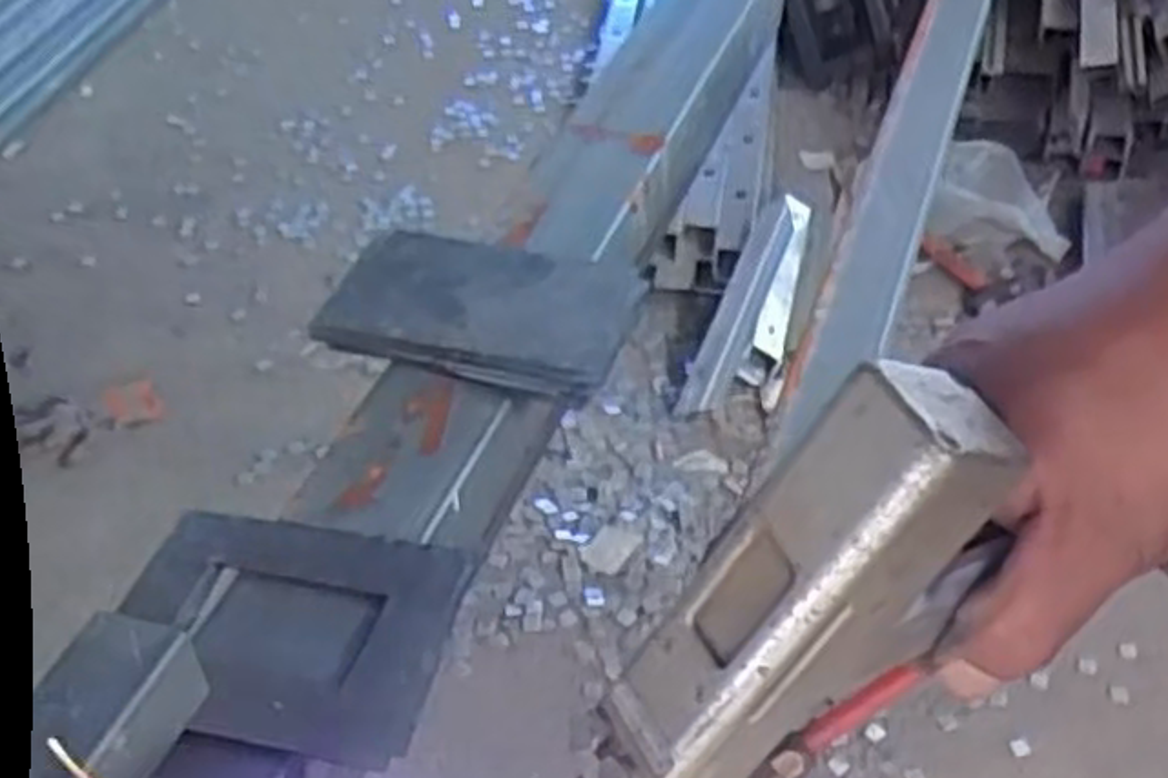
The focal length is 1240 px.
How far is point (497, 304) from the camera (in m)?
0.716
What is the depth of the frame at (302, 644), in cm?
58.1
